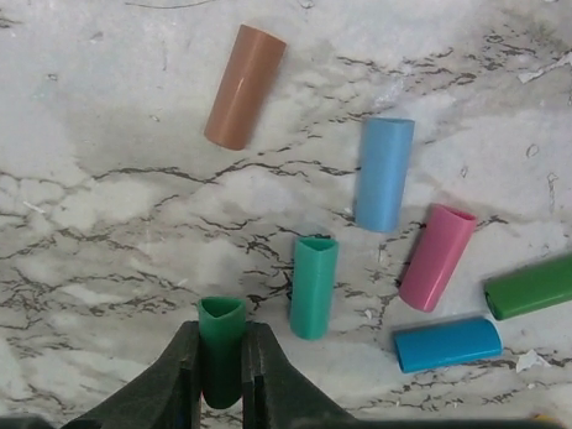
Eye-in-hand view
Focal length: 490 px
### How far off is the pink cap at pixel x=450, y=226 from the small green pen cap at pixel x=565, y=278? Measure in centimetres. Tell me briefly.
Roughly 3.8 centimetres.

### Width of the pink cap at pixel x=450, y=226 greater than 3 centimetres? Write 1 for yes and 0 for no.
0

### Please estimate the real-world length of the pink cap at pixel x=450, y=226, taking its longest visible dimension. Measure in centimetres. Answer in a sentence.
I make the pink cap at pixel x=450, y=226 about 3.1 centimetres.

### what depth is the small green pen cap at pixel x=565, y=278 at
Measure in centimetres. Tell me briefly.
About 14.0 centimetres.

